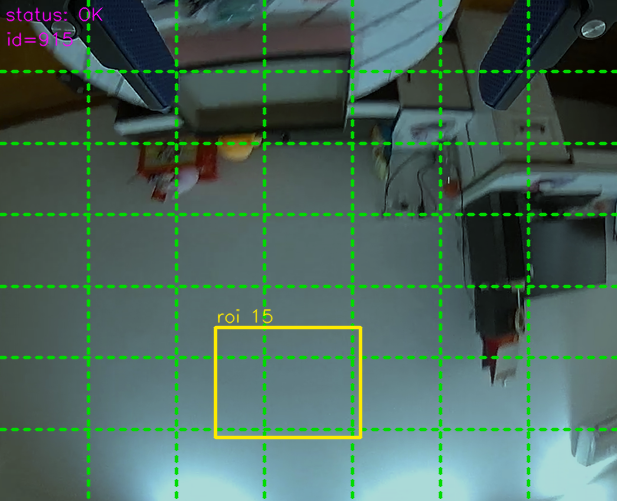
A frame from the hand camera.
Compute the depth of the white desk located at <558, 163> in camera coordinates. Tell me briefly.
Somewhere near 1.04m.

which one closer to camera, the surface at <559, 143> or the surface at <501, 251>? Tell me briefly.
The surface at <559, 143>.

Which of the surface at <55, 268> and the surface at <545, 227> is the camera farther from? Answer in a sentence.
It's the surface at <55, 268>.

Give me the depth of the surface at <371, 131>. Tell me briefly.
1.50m or so.

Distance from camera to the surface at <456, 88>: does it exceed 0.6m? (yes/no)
Yes.

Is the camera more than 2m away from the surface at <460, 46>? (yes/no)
No.

